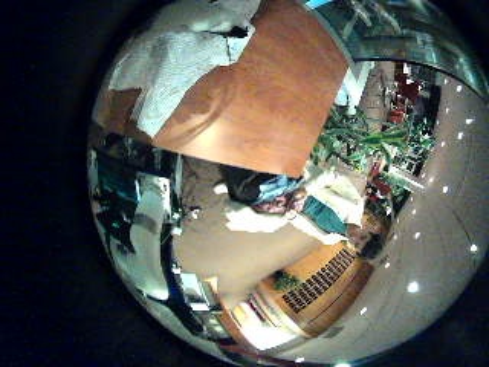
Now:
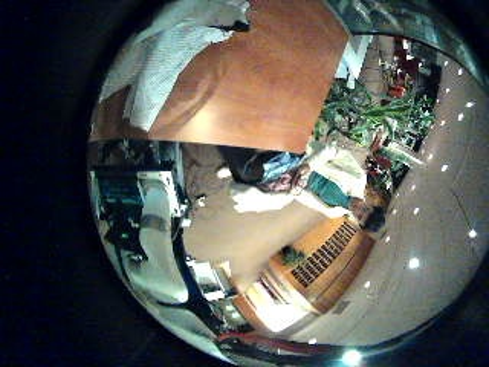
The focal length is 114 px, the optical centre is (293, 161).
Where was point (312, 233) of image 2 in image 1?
[307, 258]
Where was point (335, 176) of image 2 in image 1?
[332, 202]
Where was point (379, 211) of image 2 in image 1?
[376, 239]
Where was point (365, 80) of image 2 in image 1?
[366, 107]
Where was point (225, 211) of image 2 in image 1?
[217, 228]
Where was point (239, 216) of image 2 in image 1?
[230, 234]
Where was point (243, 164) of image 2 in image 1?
[240, 182]
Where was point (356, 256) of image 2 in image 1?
[353, 283]
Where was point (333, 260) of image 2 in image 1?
[328, 287]
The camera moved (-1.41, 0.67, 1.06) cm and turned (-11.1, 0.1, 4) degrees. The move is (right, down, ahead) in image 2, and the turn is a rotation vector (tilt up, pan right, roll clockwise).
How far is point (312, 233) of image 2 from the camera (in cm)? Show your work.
Same point in image 1: (307, 258)
Lens distortion: too large to triangulate
Depth ~ 429.4 cm
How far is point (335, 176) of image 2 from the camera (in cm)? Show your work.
Same point in image 1: (332, 202)
Lens distortion: small
With the camera's turn undone = (332, 202) rotated by (11.1, -0.1, -4) degrees = (332, 176)
Disparity in x = 332 - 335 = -3 px, too small to triangulate
Depth ~ 76.5 cm
